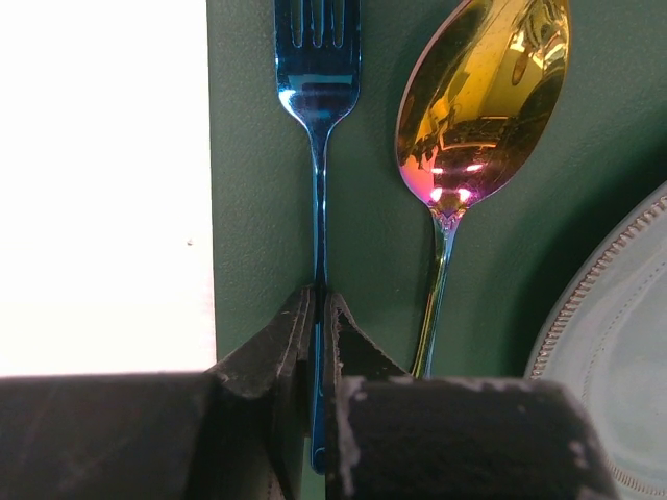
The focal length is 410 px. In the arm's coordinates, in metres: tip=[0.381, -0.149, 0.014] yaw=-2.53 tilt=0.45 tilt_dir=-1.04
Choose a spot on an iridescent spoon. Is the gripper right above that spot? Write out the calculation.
Iridescent spoon: at (485, 83)
Where the gripper would land: (325, 297)
Error right in the picture ≈ 0.039 m
Error up in the picture ≈ 0.074 m
Picture right, in the arm's axes = (cos(yaw), sin(yaw)) = (cos(-2.53), sin(-2.53)) = (-0.819, -0.574)
Picture up, in the arm's axes = (-sin(yaw), cos(yaw)) = (0.574, -0.819)
Move = error right * picture right + error up * picture up = 0.039 * (-0.819, -0.574) + 0.074 * (0.574, -0.819) = (0.011, -0.083) m
New position = tip + move = (0.381, -0.149) + (0.011, -0.083) = (0.392, -0.232) m
Distance to move = sqrt(0.011^2 + (-0.083)^2) = 0.084 m
Lined up (within 0.02 m)? 0.084 >= 0.02, so no
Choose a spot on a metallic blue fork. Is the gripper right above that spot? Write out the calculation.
Metallic blue fork: at (318, 67)
Where the gripper would land: (325, 297)
Error right in the picture ≈ -0.001 m
Error up in the picture ≈ 0.077 m
Picture right, in the arm's axes = (cos(yaw), sin(yaw)) = (cos(-2.53), sin(-2.53)) = (-0.819, -0.574)
Picture up, in the arm's axes = (-sin(yaw), cos(yaw)) = (0.574, -0.819)
Move = error right * picture right + error up * picture up = -0.001 * (-0.819, -0.574) + 0.077 * (0.574, -0.819) = (0.045, -0.062) m
New position = tip + move = (0.381, -0.149) + (0.045, -0.062) = (0.426, -0.211) m
Distance to move = sqrt(0.045^2 + (-0.062)^2) = 0.077 m
Lined up (within 0.02 m)? 0.077 >= 0.02, so no
